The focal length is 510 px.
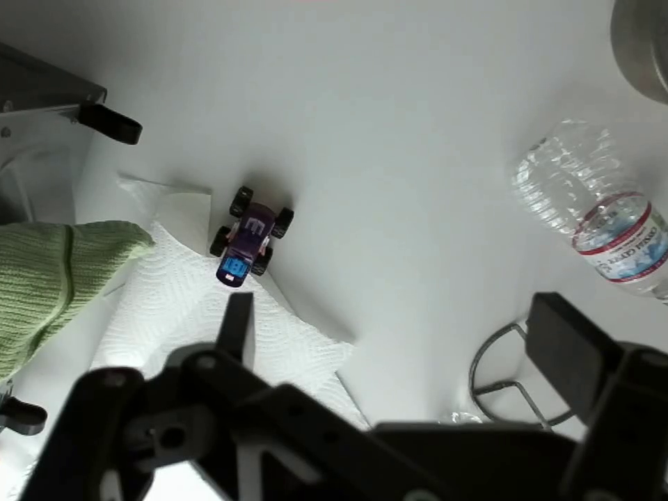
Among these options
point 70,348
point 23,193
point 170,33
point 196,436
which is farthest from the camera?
point 70,348

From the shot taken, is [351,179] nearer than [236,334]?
No

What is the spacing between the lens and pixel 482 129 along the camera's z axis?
0.441 meters

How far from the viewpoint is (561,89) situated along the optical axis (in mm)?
432

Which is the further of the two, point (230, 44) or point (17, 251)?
point (230, 44)

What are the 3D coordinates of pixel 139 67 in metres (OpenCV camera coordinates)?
(-0.163, -0.154, 0.419)

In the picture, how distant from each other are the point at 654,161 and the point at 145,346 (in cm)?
48.0

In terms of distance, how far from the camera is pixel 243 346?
126mm

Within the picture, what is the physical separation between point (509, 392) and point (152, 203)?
1.296 feet

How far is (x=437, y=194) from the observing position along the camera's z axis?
45.8cm

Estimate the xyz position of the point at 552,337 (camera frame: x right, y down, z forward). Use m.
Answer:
(0.061, 0.024, 0.149)

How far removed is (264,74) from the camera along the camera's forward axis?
0.423m

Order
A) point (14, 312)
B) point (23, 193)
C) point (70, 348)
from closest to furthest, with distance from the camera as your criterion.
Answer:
point (14, 312) < point (23, 193) < point (70, 348)

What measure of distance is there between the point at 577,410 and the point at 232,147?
0.364m

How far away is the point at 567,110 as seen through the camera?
438 mm

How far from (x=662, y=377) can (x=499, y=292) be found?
0.387 meters

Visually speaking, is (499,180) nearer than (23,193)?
No

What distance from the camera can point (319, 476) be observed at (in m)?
0.077

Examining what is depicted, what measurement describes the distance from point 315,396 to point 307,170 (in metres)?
0.231

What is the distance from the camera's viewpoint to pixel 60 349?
502mm

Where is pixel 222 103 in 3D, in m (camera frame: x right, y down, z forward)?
(-0.095, -0.125, 0.429)

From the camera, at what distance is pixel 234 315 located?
0.137 m
